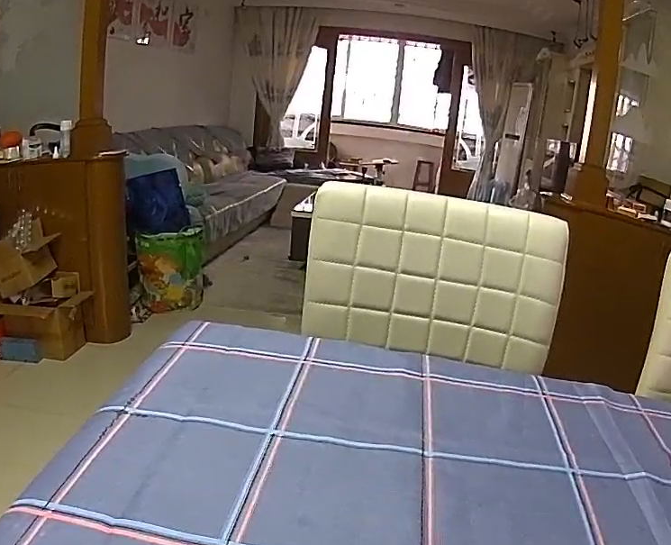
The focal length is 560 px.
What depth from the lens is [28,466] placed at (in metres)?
1.535

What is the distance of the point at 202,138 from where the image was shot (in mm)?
5040

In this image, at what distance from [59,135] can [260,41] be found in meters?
3.623

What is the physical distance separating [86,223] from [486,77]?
4468mm

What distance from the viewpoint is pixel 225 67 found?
5555 millimetres

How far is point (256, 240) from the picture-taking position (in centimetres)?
430.6

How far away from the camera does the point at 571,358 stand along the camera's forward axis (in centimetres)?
207.3

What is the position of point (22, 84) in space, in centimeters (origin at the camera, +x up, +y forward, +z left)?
(104.2, 234.6, 149.7)

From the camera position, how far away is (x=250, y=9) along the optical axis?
542.7 cm

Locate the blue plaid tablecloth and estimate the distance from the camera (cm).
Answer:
(370, 496), 44.5 cm

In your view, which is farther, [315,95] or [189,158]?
[315,95]

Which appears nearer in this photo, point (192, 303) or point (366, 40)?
point (192, 303)

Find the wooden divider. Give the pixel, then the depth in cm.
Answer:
(106, 248), 235.6 cm

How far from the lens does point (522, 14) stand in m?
4.773

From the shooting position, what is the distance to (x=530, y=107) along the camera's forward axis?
5211mm

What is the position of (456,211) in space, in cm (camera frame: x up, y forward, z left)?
(9.9, 83.5, -18.2)

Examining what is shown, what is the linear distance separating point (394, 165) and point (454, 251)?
4935mm

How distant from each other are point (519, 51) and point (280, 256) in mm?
3464

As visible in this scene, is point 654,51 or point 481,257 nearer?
point 481,257
